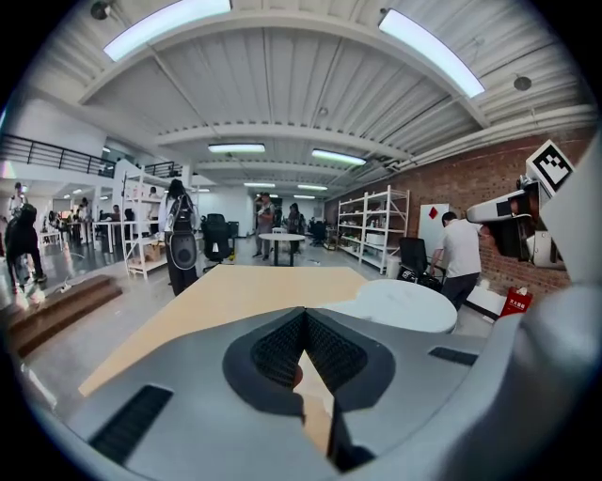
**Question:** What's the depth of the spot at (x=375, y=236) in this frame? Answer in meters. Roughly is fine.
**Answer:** 3.10 m

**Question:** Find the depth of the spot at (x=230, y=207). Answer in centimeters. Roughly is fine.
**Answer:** 507 cm

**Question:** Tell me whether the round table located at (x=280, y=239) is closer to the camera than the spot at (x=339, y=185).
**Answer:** yes

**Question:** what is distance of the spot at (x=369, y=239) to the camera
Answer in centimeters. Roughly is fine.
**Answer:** 332 cm

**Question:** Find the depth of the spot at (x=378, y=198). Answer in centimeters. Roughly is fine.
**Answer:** 333 cm

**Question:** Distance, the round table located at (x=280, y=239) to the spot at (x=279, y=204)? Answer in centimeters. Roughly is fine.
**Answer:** 328 cm

